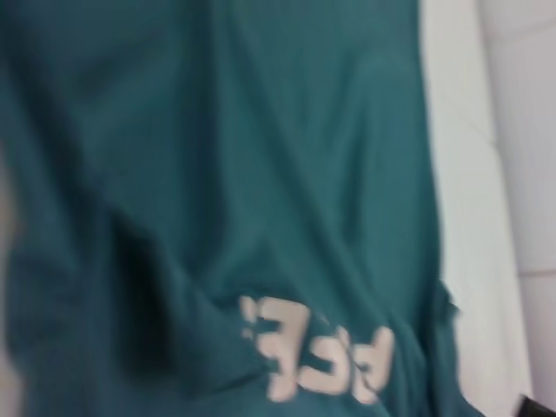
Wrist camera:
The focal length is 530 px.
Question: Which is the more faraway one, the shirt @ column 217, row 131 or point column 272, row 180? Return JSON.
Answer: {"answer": "point column 272, row 180"}

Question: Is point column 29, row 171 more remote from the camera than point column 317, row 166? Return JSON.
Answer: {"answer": false}

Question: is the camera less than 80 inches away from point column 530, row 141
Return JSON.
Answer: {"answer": true}

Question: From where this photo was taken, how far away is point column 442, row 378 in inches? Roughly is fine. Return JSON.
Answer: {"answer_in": 18}

